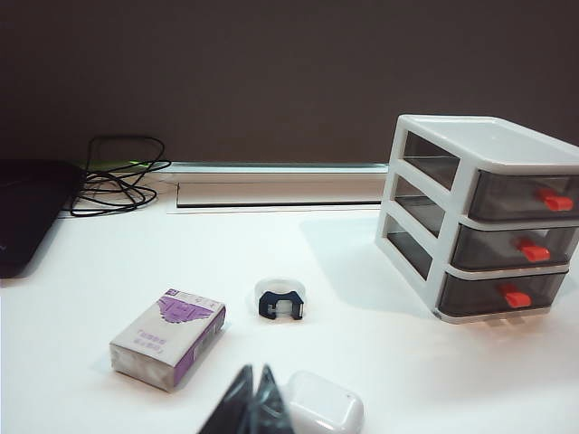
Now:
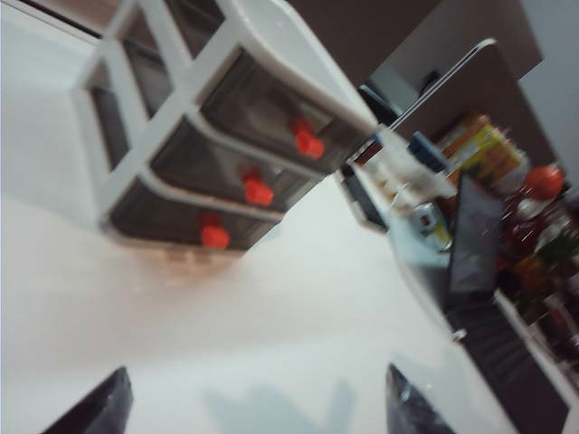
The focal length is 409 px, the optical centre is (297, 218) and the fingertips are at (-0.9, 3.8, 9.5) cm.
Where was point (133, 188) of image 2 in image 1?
[446, 280]
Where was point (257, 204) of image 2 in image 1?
[539, 263]
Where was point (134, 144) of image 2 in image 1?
[433, 254]
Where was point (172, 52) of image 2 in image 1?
[433, 192]
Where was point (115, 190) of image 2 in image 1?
[435, 287]
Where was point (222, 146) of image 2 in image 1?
[493, 232]
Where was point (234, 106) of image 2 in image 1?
[489, 204]
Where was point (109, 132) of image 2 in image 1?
[411, 257]
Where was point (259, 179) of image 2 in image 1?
[531, 243]
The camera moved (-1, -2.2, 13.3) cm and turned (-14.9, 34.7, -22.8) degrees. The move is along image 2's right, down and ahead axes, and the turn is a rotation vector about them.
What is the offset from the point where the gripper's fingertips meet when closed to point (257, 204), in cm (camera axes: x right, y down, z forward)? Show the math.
In image 1: (539, 263)
Lens distortion: small, but the parallax is too slight for a reliable depth
Depth by eye ≈ 30.8 cm
Right of the camera = (x - centre x) × depth / focal length = (257 - 297) × 30.8 / 409 = -3.0 cm
Down from the camera = (y - centre y) × depth / focal length = (204 - 218) × 30.8 / 409 = -1.1 cm
Offset = (right, down, depth) - fingertips = (-3.0, -1.1, 30.8) - (-0.9, 3.8, 9.5) = (-2.1, -4.9, 21.3) cm
Between the fingers? no
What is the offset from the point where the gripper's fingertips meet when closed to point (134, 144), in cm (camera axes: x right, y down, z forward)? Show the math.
In image 1: (433, 254)
Lens distortion: small
With the camera's turn undone = (433, 254) rotated by (14.9, -34.7, 22.8) degrees = (180, 146)
Disparity in x = 180 - 134 = 46 px
Pixels from centre = 180 - 297 = -117 px
Depth = (focal length × move right - pixels from centre × move ahead) / disparity = (409 × (-1) - (-117) × 13.3) / 46 = (-409 - (-1556.1)) / 46 = 1147.1 / 46 = 24.9 cm
Right of the camera = (x - centre x) × depth / focal length = (134 - 297) × 24.9 / 409 = -9.9 cm
Down from the camera = (y - centre y) × depth / focal length = (144 - 218) × 24.9 / 409 = -4.5 cm
Offset = (right, down, depth) - fingertips = (-9.9, -4.5, 24.9) - (-0.9, 3.8, 9.5) = (-9.0, -8.3, 15.4) cm
Between the fingers? no
